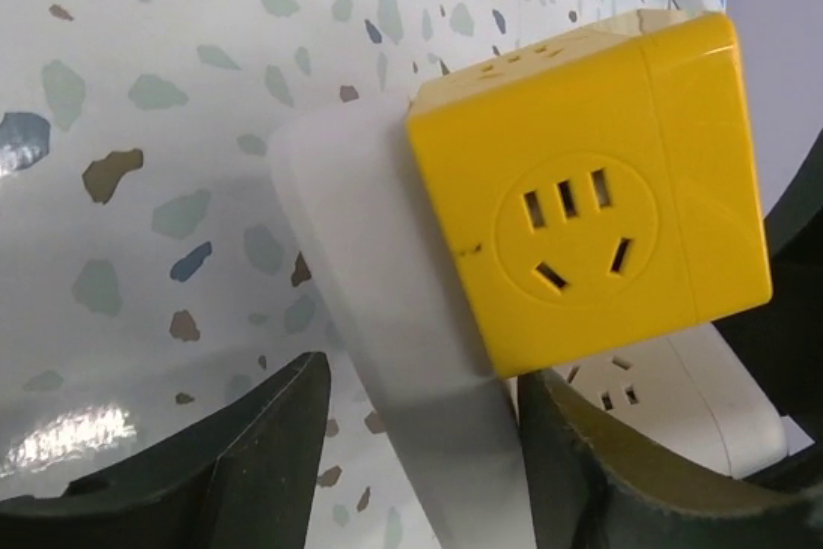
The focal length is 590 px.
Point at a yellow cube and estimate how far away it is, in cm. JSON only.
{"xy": [586, 158], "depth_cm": 10.1}
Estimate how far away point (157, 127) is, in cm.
16.8
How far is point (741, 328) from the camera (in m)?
0.19
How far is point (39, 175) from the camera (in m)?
0.14
